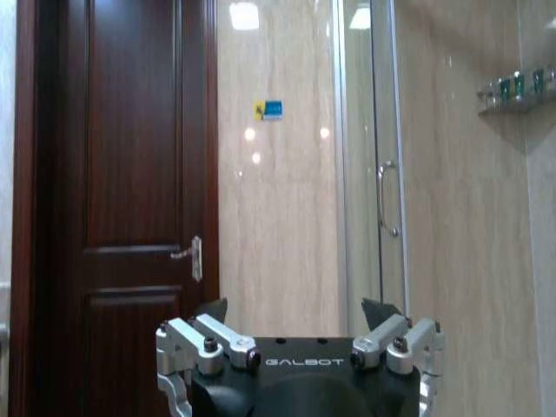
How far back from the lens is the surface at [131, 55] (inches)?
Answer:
Around 50.2 inches
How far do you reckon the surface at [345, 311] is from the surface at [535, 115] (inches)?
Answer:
Around 40.8 inches
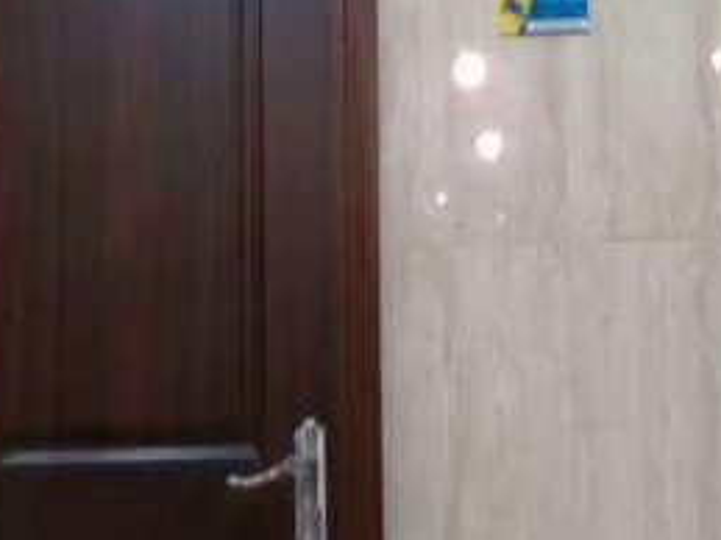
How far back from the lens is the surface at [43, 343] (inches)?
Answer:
Around 52.3 inches
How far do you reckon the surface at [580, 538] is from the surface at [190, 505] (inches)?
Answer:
Around 21.2 inches
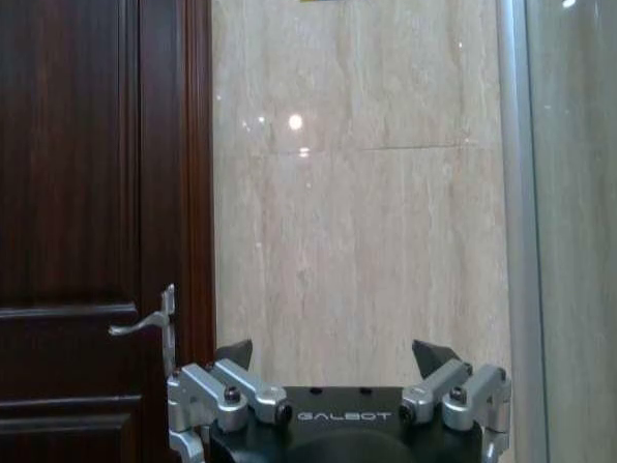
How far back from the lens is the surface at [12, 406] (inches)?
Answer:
Around 26.4 inches
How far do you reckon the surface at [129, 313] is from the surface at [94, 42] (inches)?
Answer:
Around 16.6 inches
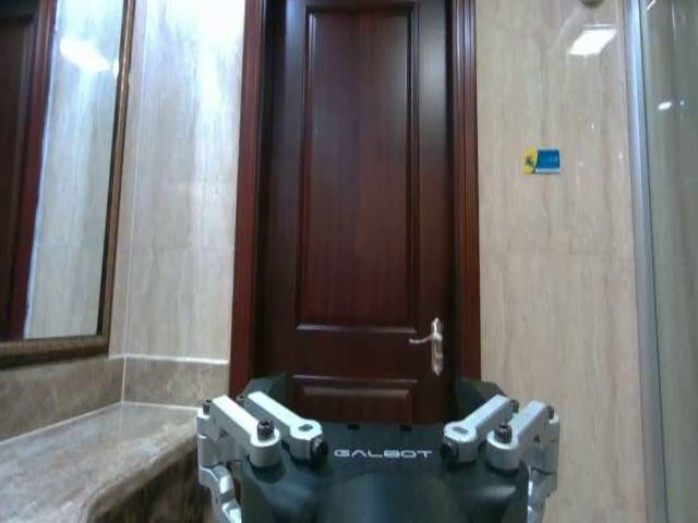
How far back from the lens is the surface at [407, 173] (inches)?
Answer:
Around 50.5 inches
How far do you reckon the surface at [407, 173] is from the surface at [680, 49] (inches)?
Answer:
Around 35.6 inches
